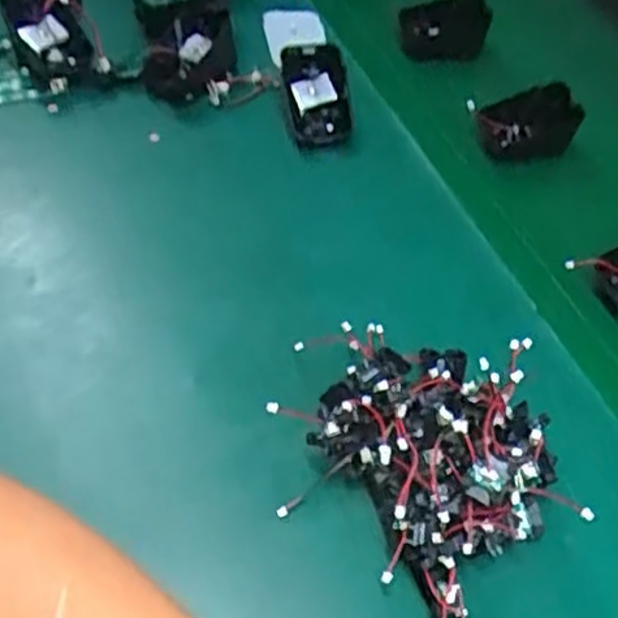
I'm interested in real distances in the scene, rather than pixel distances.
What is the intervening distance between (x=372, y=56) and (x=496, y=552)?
0.440 metres

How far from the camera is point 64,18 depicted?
1.874ft

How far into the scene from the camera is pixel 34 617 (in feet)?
1.015

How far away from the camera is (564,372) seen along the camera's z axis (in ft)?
1.583

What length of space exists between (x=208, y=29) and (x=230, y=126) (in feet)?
0.243

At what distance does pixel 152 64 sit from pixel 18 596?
400 millimetres

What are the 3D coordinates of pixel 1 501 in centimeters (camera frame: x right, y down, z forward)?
(-12.0, 7.6, 33.2)

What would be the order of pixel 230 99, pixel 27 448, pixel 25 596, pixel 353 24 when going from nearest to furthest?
pixel 25 596 → pixel 27 448 → pixel 230 99 → pixel 353 24

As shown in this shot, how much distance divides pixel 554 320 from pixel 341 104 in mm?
210

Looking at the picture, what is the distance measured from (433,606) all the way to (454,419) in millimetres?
90

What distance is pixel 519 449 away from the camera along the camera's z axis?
422mm

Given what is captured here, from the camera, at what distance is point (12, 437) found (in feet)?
1.467

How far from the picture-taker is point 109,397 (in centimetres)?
45.8

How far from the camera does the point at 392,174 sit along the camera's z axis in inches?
22.25

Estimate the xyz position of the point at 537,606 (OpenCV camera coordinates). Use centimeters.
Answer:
(11.3, 14.7, 40.7)

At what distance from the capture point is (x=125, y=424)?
1.486 ft

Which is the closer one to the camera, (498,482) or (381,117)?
(498,482)

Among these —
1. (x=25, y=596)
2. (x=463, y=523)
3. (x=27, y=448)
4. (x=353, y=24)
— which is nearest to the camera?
(x=25, y=596)

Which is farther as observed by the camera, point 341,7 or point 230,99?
point 341,7

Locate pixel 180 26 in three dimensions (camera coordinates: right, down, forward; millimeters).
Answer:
(-89, -195, 608)

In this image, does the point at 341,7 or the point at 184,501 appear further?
the point at 341,7

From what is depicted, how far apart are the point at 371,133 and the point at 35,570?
0.374 meters

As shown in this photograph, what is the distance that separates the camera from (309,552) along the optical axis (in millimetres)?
416
